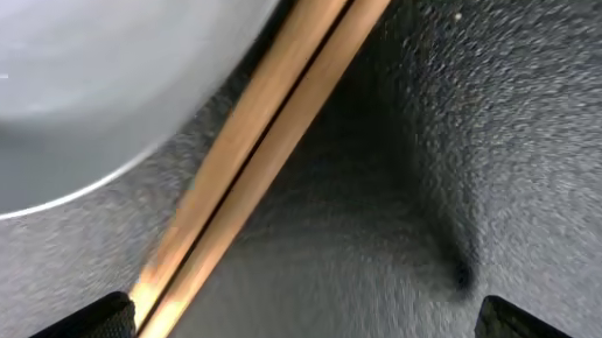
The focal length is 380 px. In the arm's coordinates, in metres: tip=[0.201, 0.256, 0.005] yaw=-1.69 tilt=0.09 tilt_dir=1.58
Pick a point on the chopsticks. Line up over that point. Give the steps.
Chopsticks: at (273, 119)
Where the gripper would land: (307, 279)
Offset right in the picture: about -0.008 m
Offset up in the picture: about 0.046 m
Picture right, in the arm's axes = (cos(yaw), sin(yaw)) = (cos(-1.69), sin(-1.69)) = (-0.119, -0.993)
Picture up, in the arm's axes = (-sin(yaw), cos(yaw)) = (0.993, -0.119)
Move = offset right * picture right + offset up * picture up = -0.008 * (-0.119, -0.993) + 0.046 * (0.993, -0.119) = (0.047, 0.002) m
Target = tip + move = (0.201, 0.256) + (0.047, 0.002) = (0.248, 0.258) m
Length of the move = sqrt(0.047^2 + 0.002^2) = 0.047 m
Lined up to begin with (within 0.02 m)? 0.047 >= 0.02, so no
